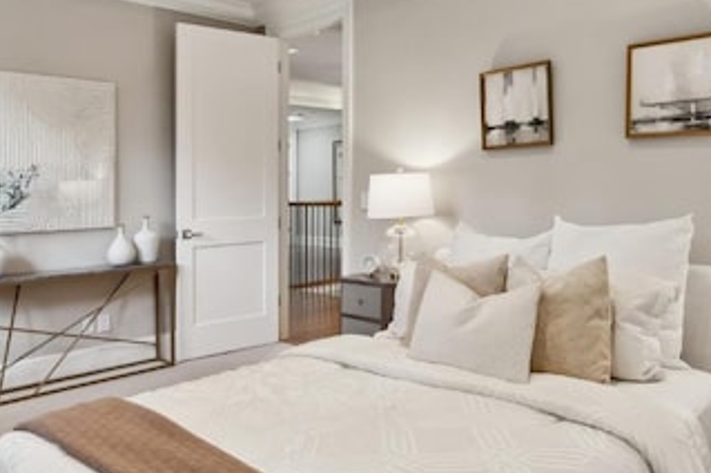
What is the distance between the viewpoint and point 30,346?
14.1ft

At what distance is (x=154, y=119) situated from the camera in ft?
15.4

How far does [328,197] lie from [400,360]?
9.09 meters

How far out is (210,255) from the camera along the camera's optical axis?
4.71 metres

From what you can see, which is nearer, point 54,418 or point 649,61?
point 54,418

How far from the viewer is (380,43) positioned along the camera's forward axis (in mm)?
4048

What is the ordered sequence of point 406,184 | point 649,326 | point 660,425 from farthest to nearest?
point 406,184
point 649,326
point 660,425

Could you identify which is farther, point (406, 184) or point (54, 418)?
point (406, 184)

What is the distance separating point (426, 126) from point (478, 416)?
2.32 metres

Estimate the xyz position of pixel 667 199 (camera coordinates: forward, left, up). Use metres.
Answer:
(2.75, -1.39, 0.17)

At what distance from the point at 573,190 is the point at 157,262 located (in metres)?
2.84

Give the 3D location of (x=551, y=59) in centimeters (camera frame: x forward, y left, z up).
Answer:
(314, -100, 90)

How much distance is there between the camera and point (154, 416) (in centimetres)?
187

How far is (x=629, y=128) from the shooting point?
112 inches

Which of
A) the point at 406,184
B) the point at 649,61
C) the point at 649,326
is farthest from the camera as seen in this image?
the point at 406,184

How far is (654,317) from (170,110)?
3.67 m

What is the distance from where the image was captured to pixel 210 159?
15.3ft

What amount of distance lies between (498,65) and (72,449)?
105 inches

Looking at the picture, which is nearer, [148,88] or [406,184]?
[406,184]

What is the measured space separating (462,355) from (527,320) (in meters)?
0.25

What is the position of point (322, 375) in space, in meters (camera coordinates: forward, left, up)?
(2.23, 0.10, -0.47)

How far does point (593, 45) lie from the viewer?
9.75ft

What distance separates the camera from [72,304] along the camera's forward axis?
14.5 feet
